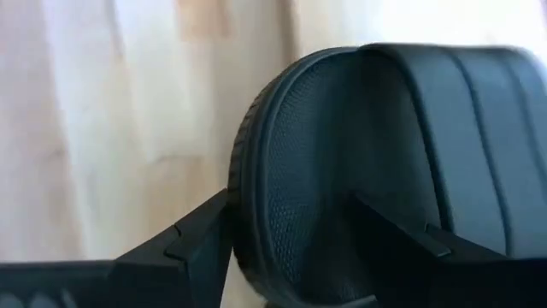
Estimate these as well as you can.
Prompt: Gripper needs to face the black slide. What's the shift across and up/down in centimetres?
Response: 4.0cm to the right and 2.9cm up.

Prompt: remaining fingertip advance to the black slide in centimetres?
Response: Approx. 0.7cm.

